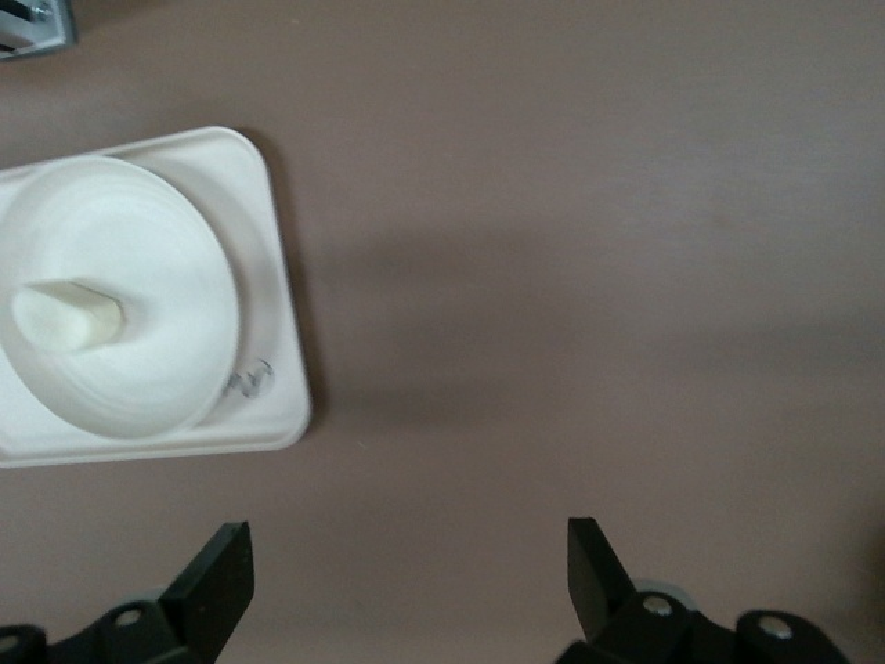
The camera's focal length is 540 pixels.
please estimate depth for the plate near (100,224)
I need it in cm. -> 38.4
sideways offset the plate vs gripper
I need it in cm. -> 23.7 to the left
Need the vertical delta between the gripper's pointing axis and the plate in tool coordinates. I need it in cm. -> 11.3 up
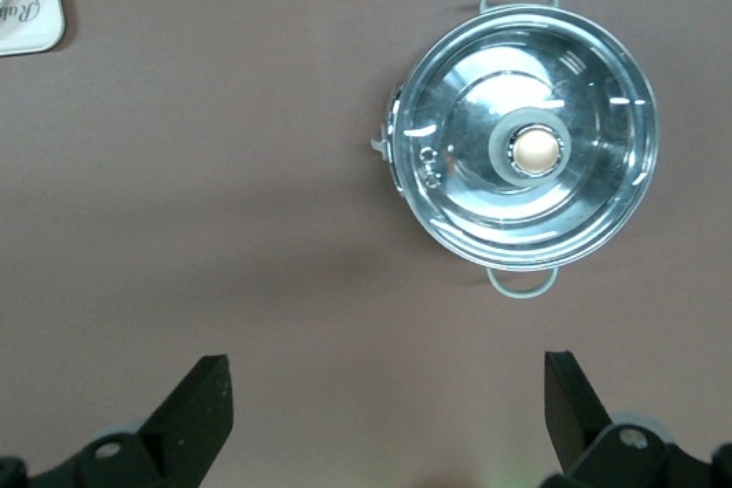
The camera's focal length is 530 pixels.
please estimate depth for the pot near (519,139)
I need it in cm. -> 43.4
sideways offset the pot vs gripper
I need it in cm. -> 9.2 to the right
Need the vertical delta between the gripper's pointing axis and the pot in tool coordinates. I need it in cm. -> 5.2 up
